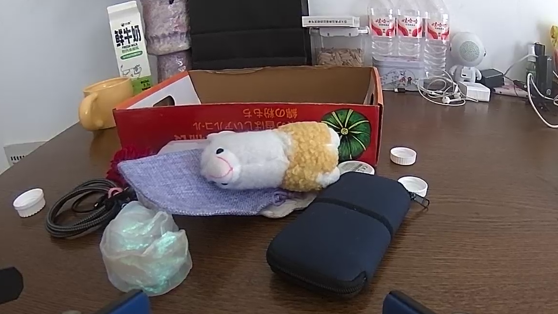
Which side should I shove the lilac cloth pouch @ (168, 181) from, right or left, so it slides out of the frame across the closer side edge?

right

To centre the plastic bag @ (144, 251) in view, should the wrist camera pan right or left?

left

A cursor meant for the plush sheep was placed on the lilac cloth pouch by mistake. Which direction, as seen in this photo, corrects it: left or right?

right

